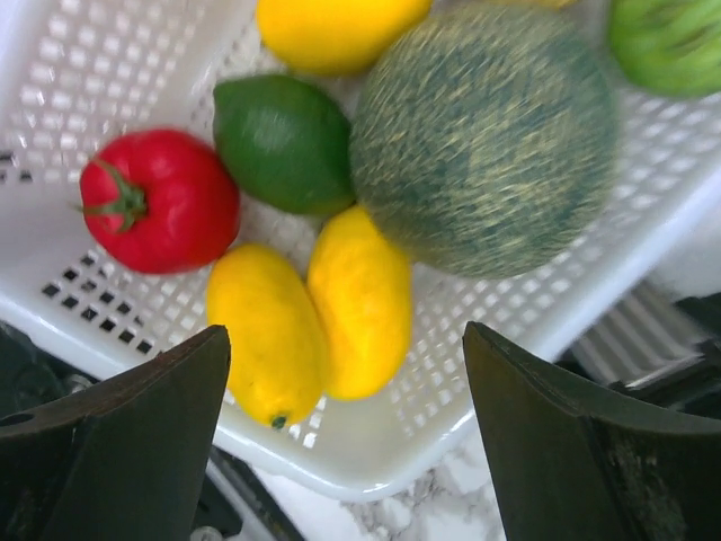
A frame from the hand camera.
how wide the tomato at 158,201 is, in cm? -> 7.5 centimeters or so.
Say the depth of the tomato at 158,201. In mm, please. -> 213 millimeters.
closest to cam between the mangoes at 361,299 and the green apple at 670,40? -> The closer one is the green apple.
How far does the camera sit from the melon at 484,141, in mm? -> That's 153 millimeters.
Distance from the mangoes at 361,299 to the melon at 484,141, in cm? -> Around 11.3 centimeters, point to point.
